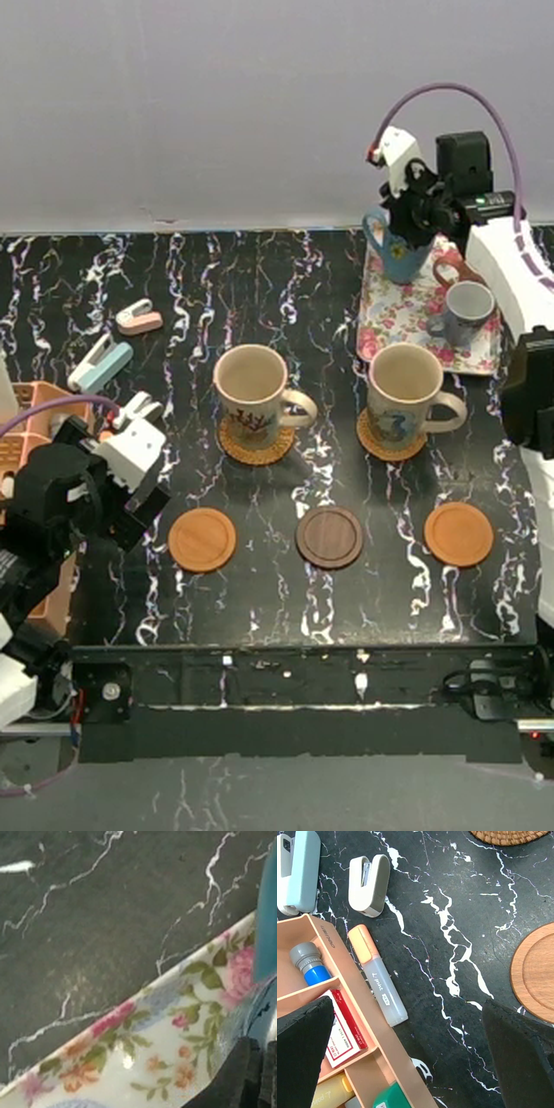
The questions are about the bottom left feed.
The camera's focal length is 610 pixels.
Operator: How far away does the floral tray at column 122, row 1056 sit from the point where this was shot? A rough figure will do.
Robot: The depth is 26 cm.
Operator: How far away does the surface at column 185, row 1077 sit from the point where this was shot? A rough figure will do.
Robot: The depth is 26 cm.
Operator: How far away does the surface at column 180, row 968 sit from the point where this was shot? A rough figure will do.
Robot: The depth is 25 cm.
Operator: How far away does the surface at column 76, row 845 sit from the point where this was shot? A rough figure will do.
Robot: The depth is 27 cm.
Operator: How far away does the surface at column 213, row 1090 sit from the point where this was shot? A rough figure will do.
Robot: The depth is 10 cm.
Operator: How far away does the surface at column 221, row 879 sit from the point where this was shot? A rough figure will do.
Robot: The depth is 27 cm.
